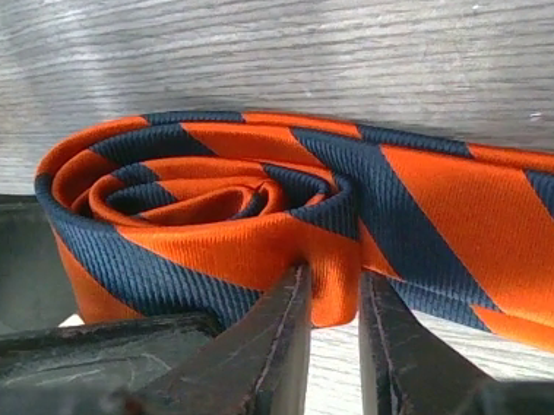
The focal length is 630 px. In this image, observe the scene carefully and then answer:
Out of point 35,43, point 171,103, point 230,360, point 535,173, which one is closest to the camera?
point 230,360

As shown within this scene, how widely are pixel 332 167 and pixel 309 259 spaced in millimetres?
22

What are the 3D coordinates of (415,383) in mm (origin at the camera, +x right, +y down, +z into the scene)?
(18, 23, 80)

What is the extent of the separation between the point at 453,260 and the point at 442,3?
0.053 m

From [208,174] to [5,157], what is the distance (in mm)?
126

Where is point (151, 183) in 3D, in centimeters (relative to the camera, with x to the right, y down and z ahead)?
(-3.1, -0.6, 16.1)

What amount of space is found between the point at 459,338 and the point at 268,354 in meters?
0.079

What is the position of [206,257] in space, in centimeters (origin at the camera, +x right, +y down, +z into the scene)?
(-1.4, 1.1, 13.6)

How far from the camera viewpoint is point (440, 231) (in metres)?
0.134

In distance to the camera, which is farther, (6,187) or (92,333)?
(6,187)

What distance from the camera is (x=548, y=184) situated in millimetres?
116

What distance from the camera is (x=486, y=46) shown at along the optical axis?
119 millimetres

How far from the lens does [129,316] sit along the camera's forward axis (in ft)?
0.489

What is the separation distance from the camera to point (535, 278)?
12.3 cm

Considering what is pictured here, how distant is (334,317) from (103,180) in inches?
2.55

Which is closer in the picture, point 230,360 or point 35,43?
point 230,360

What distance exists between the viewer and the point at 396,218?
140 mm

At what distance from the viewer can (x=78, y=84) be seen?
203 millimetres

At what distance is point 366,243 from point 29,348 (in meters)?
0.075

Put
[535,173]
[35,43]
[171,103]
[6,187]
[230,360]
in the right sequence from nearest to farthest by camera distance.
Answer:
[230,360], [535,173], [171,103], [35,43], [6,187]

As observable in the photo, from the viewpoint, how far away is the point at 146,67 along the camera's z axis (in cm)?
18.1

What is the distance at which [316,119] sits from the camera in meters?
0.150

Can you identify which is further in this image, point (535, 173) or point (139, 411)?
point (535, 173)
